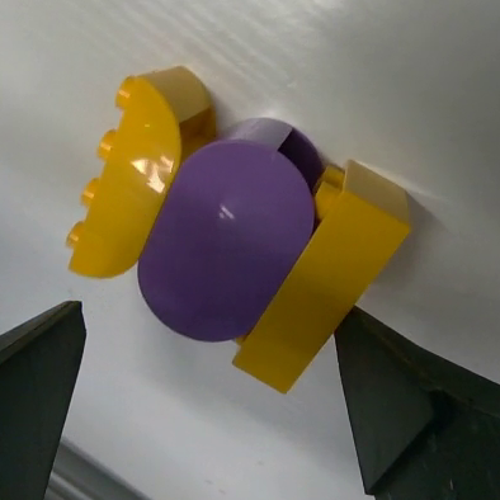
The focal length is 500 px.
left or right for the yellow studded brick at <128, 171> left
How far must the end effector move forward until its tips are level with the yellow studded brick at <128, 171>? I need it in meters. 0.018 meters
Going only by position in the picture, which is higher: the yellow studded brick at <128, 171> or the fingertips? the yellow studded brick at <128, 171>
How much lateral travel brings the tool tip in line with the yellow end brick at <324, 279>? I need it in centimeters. right 3.1 centimeters
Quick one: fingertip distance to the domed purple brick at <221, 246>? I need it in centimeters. 2.7 centimeters
